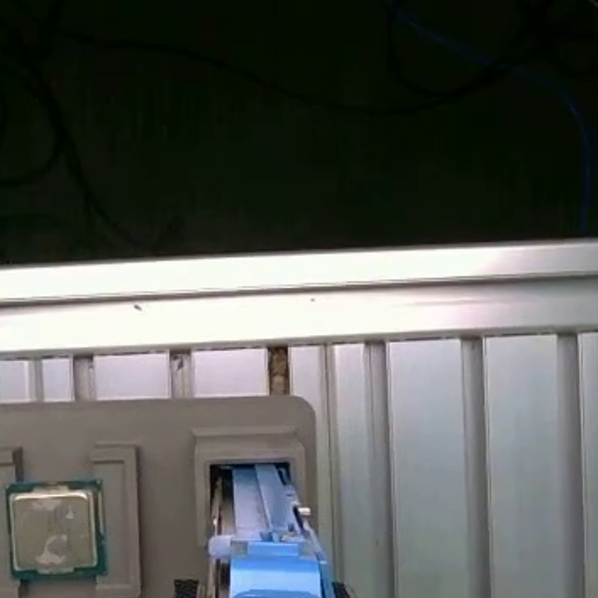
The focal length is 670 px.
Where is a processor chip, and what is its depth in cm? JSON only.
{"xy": [53, 519], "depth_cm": 25.6}
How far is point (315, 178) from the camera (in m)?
1.090
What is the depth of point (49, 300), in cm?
27.4
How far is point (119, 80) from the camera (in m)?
1.085
